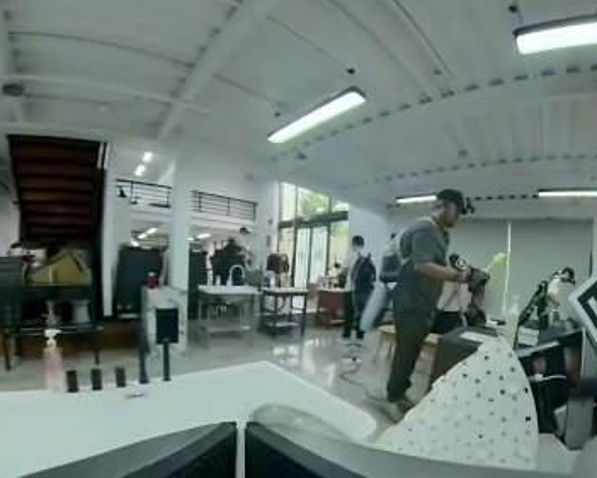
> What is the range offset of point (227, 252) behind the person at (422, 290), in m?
~2.31 m
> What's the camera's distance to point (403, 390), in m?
~1.84 m
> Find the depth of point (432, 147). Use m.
~3.72 m
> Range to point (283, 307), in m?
~4.56 m
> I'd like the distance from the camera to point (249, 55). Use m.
~2.21 m
